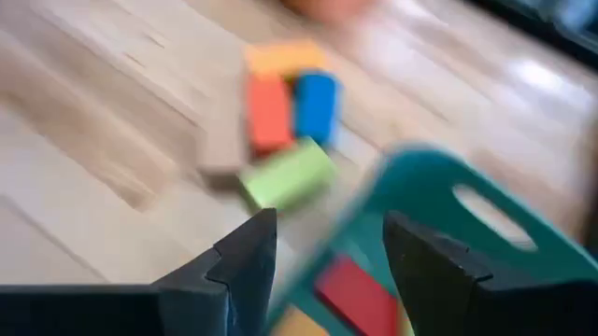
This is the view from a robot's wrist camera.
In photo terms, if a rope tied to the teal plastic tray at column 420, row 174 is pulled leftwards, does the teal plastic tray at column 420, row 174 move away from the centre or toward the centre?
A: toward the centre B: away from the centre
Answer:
A: toward the centre
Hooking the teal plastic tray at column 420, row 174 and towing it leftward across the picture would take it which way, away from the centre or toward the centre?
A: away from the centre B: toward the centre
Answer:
B: toward the centre
